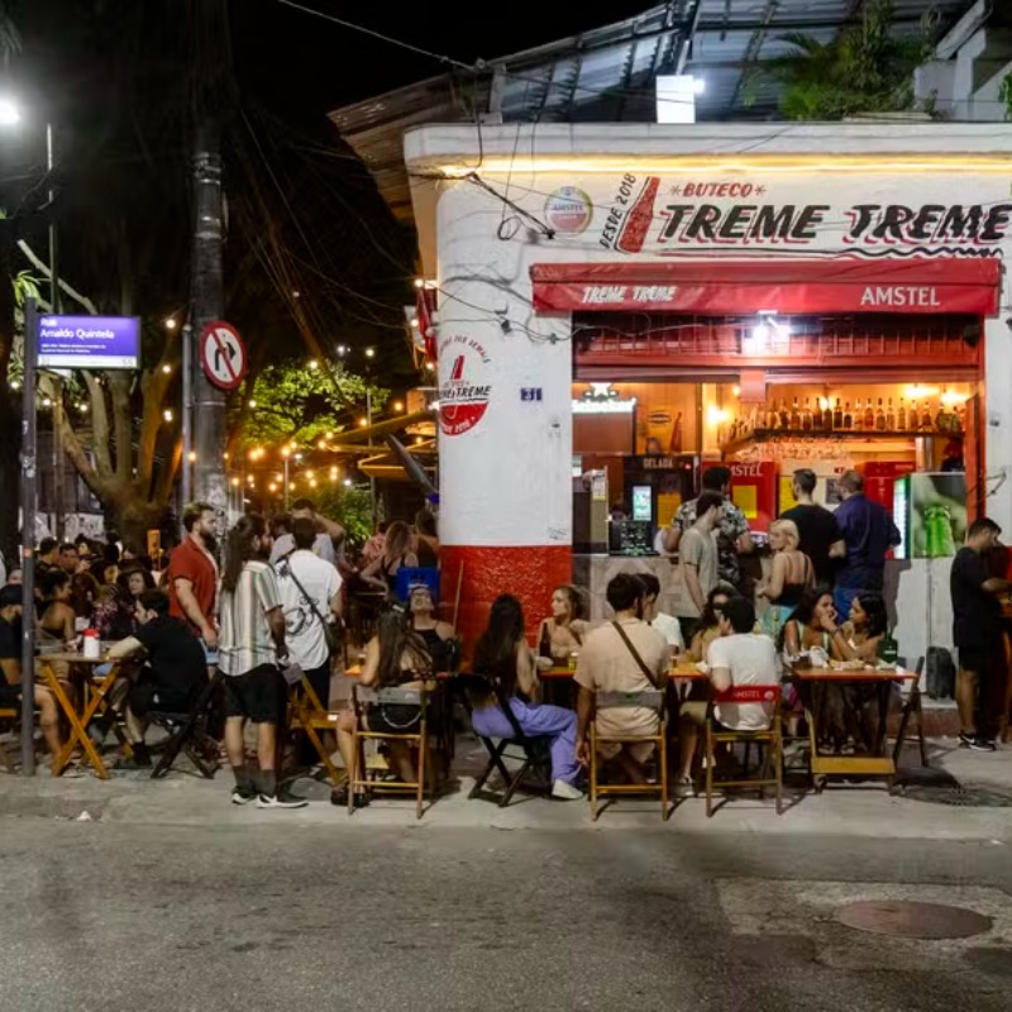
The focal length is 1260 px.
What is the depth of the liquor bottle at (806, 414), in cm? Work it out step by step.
Endpoints: (807, 400), (807, 433)
True span ≈ 33.3 cm
Span in pixels = 433 − 400 = 33 px
Distance = focal length × true span / span in pixels = 1260 × 33.3 / 33 = 1271.5 cm
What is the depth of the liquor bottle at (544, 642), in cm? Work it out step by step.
Endpoints: (543, 620), (545, 658)
True span ≈ 28.3 cm
Span in pixels = √((545 − 543)² + (658 − 620)²) = 38 px
Distance = focal length × true span / span in pixels = 1260 × 28.3 / 38 = 938.4 cm
